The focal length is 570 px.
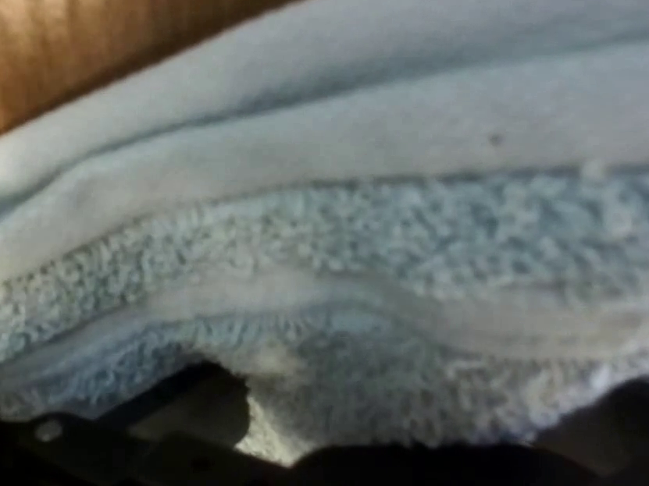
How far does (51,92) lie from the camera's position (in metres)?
0.087

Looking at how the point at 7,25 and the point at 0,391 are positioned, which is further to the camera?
the point at 0,391

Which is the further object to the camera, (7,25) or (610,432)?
(610,432)

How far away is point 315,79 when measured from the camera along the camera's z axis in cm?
8.9

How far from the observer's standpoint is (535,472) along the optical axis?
88mm

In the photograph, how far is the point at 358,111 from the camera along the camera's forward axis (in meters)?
0.090

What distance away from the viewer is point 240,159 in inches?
3.72

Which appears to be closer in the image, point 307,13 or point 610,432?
point 307,13

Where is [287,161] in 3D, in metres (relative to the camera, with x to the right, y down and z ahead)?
(-0.006, -0.013, 0.095)

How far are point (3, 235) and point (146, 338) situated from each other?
0.109ft

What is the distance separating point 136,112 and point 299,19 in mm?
30

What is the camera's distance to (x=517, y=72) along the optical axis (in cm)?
8.9

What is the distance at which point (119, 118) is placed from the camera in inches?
3.56

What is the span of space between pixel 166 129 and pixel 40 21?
2.4 cm

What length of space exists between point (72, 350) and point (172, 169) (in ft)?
0.144

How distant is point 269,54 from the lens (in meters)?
0.085

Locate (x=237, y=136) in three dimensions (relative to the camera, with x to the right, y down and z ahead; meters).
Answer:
(-0.014, -0.017, 0.092)

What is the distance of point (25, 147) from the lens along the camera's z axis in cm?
9.2

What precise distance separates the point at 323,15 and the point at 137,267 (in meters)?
0.055

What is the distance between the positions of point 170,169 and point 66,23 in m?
0.027

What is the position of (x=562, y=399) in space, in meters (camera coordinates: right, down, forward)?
(0.040, 0.027, 0.102)
